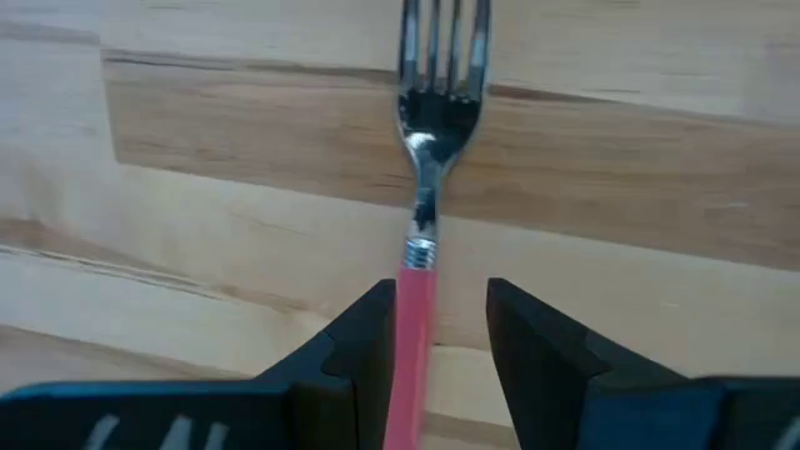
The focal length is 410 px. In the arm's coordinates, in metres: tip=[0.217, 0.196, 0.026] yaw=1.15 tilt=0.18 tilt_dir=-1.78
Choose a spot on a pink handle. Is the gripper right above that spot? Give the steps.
Pink handle: pixel (415, 300)
Where the gripper would land: (452, 245)
Offset right in the picture ≈ -0.011 m
Offset up in the picture ≈ -0.015 m
Picture right, in the arm's axes = (cos(yaw), sin(yaw)) = (cos(1.15), sin(1.15)) = (0.408, 0.913)
Picture up, in the arm's axes = (-sin(yaw), cos(yaw)) = (-0.913, 0.408)
Move = offset right × picture right + offset up × picture up = -0.011 × (0.408, 0.913) + (-0.015) × (-0.913, 0.408) = (0.009, -0.016) m
Goal = tip + move = (0.217, 0.196) + (0.009, -0.016) = (0.226, 0.180) m
Length of the move = √(0.009² + (-0.016)²) = 0.018 m
Lined up (within 0.02 m)? 0.018 < 0.02, so yes
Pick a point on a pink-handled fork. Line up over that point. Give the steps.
Pink-handled fork: pixel (440, 101)
Where the gripper would land: (452, 245)
Offset right in the picture ≈ -0.006 m
Offset up in the picture ≈ 0.047 m
Picture right, in the arm's axes = (cos(yaw), sin(yaw)) = (cos(1.15), sin(1.15)) = (0.408, 0.913)
Picture up, in the arm's axes = (-sin(yaw), cos(yaw)) = (-0.913, 0.408)
Move = offset right × picture right + offset up × picture up = -0.006 × (0.408, 0.913) + 0.047 × (-0.913, 0.408) = (-0.045, 0.014) m
Goal = tip + move = (0.217, 0.196) + (-0.045, 0.014) = (0.172, 0.210) m
Length of the move = √((-0.045)² + 0.014²) = 0.047 m
Lined up before moving (within 0.02 m)? 0.047 ≥ 0.02, so no
